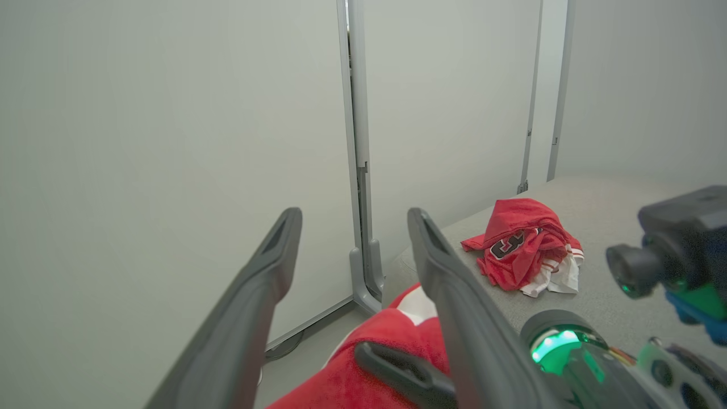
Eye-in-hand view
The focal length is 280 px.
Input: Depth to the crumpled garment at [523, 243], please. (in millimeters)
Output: approximately 441 millimeters
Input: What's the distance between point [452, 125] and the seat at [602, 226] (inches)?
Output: approximately 22.7 inches
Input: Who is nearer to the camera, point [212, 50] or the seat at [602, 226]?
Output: point [212, 50]
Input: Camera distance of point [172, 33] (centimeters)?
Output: approximately 48.3 centimeters
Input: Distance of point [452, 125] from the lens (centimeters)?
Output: approximately 103.6 centimeters
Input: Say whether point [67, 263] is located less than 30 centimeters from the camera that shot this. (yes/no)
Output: no
